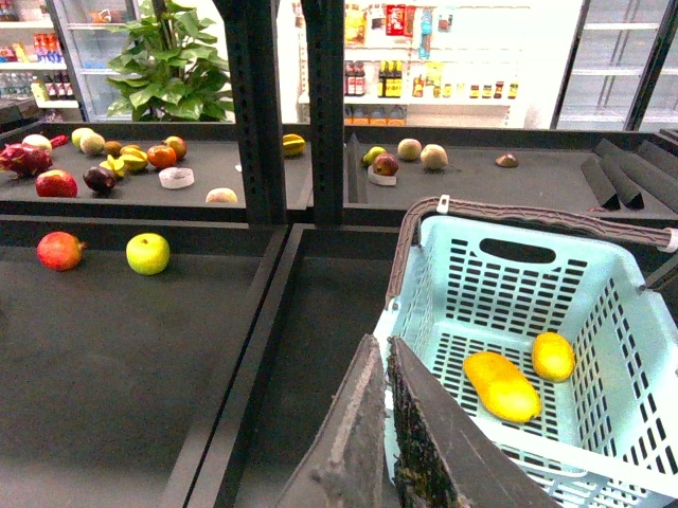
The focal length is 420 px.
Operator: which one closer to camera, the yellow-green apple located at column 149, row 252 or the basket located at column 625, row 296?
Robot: That's the basket.
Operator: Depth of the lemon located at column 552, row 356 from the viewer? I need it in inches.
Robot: It's roughly 23.8 in from the lens.
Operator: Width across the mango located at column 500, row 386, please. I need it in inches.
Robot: About 2.6 in.
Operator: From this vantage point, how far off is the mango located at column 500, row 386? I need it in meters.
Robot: Roughly 0.540 m from the viewpoint.
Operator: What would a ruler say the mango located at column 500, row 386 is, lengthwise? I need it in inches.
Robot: Looks like 4.2 in.
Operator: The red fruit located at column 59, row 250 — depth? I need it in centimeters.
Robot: It's roughly 85.5 cm from the lens.
